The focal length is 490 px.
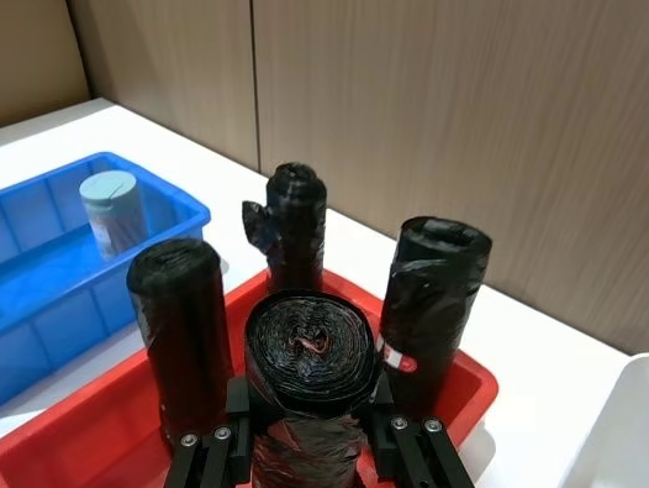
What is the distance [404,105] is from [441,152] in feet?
0.175

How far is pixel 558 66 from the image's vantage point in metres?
0.345

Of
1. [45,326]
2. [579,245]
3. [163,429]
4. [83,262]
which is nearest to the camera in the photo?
[163,429]

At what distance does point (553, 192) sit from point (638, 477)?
20.1 cm

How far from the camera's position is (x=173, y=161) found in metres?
0.631

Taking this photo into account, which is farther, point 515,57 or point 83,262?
point 83,262

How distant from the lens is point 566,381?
15.27 inches

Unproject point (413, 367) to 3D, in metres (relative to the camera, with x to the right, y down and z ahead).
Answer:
(0.049, 0.069, 0.274)

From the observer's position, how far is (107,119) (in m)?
0.726

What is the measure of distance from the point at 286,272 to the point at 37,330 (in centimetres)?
18.5

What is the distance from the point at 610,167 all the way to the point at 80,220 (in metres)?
0.484

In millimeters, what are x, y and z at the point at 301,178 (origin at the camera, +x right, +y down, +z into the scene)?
(-14, -39, 293)

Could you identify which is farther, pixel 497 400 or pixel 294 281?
pixel 497 400

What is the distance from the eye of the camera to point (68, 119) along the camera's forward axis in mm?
722

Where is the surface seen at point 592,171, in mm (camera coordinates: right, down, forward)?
(195, -53, 363)

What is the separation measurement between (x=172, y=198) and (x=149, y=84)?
32.8cm

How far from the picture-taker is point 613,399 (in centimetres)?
26.1

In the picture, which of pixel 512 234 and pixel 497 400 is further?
pixel 512 234

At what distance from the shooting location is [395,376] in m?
0.282

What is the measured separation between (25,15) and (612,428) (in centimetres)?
82.7

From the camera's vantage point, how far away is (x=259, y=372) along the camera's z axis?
14.2cm

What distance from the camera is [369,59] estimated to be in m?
0.438

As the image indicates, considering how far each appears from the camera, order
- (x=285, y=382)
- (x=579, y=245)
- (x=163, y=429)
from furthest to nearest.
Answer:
1. (x=579, y=245)
2. (x=163, y=429)
3. (x=285, y=382)
